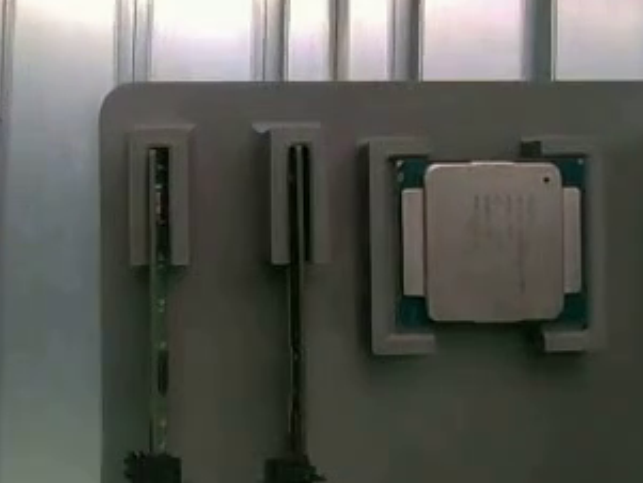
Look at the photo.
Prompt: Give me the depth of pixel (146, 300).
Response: The camera is 234 mm from pixel (146, 300).

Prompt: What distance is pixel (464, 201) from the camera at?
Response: It's 234 mm away.

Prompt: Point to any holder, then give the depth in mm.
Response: (225, 289), 236 mm

